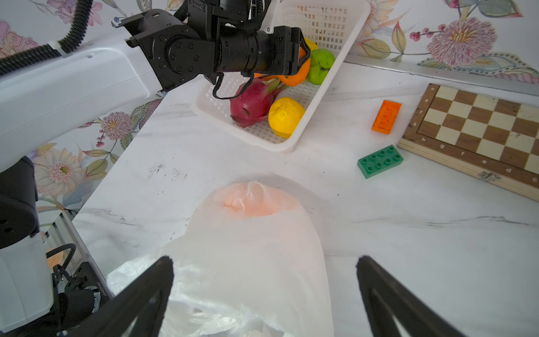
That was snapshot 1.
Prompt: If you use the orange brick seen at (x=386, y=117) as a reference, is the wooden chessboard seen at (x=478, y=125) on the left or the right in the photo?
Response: right

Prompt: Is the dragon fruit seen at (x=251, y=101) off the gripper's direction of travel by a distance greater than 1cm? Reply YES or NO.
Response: YES

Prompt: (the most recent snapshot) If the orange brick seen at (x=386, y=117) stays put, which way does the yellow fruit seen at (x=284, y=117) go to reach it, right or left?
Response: right

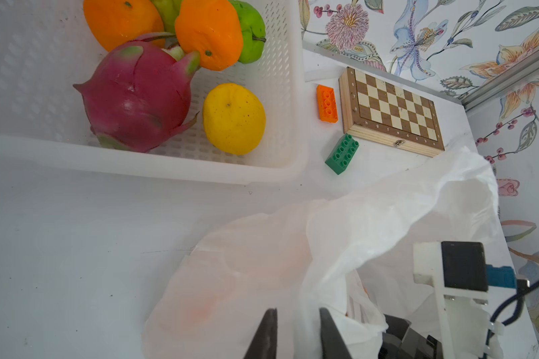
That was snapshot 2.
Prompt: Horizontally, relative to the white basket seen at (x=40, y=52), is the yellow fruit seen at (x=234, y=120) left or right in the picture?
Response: right

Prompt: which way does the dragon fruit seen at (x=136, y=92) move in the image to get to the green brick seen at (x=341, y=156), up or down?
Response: down

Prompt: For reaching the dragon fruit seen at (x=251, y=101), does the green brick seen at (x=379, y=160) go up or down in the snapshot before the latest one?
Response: up

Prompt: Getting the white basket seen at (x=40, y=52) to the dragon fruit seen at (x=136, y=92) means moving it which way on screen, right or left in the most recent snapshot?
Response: right

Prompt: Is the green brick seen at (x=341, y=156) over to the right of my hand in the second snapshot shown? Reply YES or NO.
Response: YES

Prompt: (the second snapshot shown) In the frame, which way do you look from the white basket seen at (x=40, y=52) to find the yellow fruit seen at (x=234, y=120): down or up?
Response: down

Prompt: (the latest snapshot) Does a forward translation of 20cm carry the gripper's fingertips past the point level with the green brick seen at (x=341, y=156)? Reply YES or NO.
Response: NO

